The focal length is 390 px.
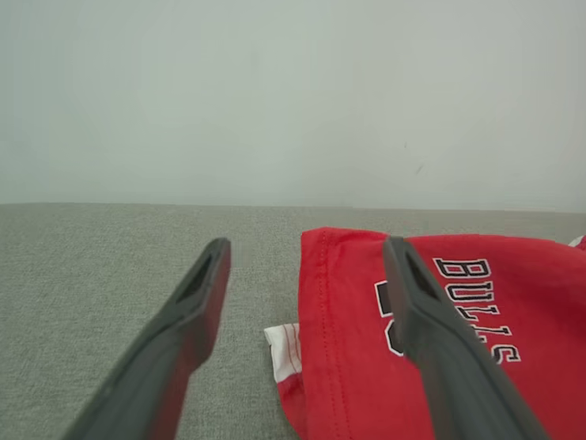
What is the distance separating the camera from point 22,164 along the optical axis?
0.493 m

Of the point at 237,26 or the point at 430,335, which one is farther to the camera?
the point at 237,26

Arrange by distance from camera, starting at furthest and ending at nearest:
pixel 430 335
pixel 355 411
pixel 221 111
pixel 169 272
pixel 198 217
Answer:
pixel 221 111 → pixel 198 217 → pixel 169 272 → pixel 355 411 → pixel 430 335

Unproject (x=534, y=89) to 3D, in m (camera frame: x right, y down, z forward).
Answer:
(0.349, -0.190, 0.541)

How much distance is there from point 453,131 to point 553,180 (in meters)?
0.212

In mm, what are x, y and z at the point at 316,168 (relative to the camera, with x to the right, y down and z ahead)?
(33, -73, 552)

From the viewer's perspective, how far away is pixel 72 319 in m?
0.235

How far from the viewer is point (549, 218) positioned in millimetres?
453

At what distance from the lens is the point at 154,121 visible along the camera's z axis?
49.3 cm

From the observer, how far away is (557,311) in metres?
0.179

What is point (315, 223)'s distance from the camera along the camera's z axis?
1.240 feet

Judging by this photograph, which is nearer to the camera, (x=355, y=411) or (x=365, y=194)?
(x=355, y=411)

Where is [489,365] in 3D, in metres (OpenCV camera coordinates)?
(0.034, 0.025, 0.066)

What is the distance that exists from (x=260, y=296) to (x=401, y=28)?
0.400 meters

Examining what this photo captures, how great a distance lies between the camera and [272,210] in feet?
1.327

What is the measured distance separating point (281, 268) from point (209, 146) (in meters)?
0.281

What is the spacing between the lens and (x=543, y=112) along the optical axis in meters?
0.559

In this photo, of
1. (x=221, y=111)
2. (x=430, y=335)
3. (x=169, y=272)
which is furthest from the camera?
(x=221, y=111)

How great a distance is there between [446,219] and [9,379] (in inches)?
15.61

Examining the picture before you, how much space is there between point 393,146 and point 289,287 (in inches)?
13.80

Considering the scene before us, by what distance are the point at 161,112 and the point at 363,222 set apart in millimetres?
293

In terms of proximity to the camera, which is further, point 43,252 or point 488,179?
point 488,179

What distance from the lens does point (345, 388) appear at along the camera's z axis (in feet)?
0.549
